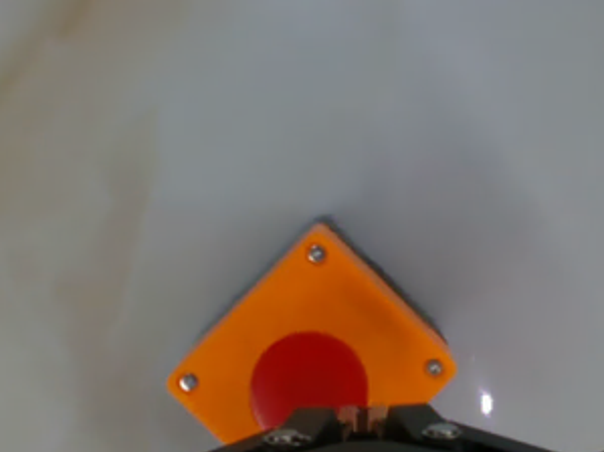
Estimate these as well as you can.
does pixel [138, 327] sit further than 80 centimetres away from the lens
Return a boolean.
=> False
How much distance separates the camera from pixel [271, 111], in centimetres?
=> Around 39 centimetres.
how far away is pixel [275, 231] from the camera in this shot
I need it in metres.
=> That's 0.39 metres.
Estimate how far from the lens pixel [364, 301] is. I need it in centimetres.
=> I'd estimate 32 centimetres.
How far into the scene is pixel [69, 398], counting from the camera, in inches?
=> 16 inches from the camera.
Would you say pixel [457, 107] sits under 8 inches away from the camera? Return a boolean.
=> False
